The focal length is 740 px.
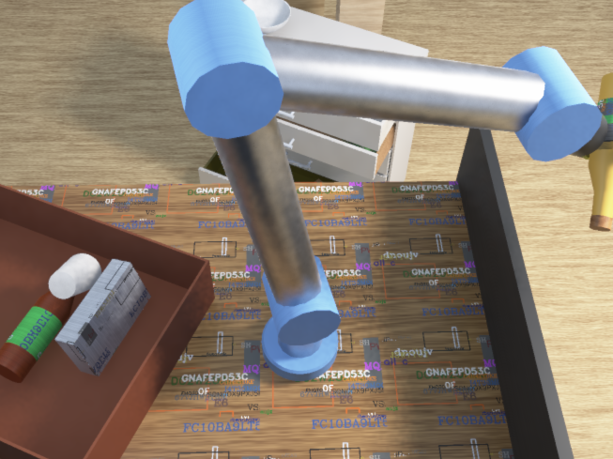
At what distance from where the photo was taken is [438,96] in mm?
846

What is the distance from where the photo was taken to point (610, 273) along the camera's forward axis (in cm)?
237.1

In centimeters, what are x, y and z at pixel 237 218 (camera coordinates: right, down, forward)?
(-13.6, -2.2, 148.0)

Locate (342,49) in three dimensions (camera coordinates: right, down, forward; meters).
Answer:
(0.039, -0.196, 0.806)

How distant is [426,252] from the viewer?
56.53 inches

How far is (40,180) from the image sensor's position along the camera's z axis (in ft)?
8.433

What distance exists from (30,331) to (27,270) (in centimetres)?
18.2

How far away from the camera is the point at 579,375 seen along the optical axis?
2.149 m

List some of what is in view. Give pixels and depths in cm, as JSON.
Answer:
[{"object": "cup", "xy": [75, 276], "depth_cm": 123.6}, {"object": "box", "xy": [103, 317], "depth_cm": 124.1}]

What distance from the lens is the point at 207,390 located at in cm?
125.5

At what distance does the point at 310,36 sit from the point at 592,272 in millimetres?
1168

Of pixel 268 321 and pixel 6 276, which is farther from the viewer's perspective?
pixel 6 276

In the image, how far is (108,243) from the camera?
1363mm

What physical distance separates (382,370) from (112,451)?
46.1cm

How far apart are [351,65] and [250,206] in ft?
0.731

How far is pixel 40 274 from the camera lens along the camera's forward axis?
138.8 cm
